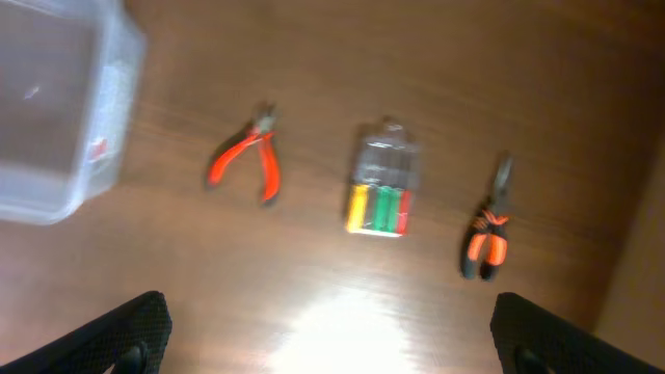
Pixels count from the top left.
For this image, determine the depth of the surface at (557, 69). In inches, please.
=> I'd say 17.1in.
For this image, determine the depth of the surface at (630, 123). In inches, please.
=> I'd say 18.4in.
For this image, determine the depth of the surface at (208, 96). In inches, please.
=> I'd say 14.1in.
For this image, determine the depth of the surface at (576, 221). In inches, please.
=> I'd say 18.6in.
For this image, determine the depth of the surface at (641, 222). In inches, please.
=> I'd say 19.3in.
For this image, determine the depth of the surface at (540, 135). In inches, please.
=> I'd say 17.4in.
